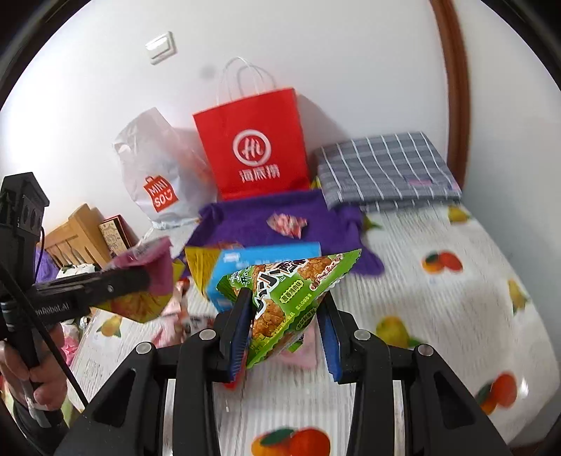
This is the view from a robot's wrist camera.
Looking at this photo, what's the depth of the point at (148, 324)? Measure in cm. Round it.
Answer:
30
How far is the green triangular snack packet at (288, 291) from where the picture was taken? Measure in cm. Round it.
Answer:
10
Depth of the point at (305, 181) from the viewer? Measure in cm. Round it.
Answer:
49
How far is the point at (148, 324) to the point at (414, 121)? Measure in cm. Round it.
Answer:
79
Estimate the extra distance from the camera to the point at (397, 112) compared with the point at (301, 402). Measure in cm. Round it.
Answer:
27
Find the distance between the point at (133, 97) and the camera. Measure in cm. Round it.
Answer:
43
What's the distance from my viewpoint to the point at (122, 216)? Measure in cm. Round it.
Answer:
73
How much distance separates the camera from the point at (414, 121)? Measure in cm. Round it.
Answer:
46
